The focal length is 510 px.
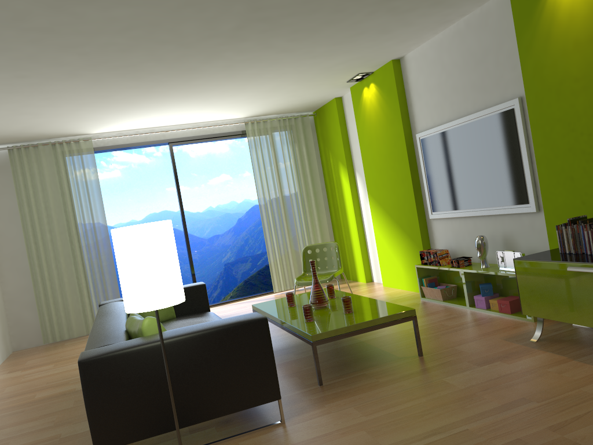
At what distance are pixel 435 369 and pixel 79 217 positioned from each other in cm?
518

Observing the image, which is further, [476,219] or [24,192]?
[24,192]

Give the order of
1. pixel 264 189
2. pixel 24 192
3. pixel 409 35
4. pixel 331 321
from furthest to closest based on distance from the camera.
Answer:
pixel 264 189 > pixel 24 192 > pixel 409 35 > pixel 331 321

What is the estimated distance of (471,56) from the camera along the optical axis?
461 centimetres

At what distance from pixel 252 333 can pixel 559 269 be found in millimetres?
2002

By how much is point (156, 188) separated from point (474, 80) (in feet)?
33.1

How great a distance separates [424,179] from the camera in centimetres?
557

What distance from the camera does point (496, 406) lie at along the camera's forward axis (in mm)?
2684

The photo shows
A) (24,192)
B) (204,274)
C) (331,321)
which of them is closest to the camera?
(331,321)

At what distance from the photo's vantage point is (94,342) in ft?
9.90

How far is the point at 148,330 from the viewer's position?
294 cm

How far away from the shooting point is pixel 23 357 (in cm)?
613

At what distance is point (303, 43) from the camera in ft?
15.0

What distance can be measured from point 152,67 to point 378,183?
3099 millimetres

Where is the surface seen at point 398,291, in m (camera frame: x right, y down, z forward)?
(1.23, 0.84, 6.22)

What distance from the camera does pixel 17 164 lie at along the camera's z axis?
21.5 feet

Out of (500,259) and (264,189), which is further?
(264,189)

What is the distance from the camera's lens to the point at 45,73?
421 centimetres

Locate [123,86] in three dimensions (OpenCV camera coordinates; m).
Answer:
(-1.66, -1.31, 4.93)

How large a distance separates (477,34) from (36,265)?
577 cm

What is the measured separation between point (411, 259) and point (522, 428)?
11.9 feet

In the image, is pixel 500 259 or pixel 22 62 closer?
pixel 22 62

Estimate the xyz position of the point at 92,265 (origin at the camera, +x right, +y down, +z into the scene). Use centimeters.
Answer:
(-270, 56, 681)
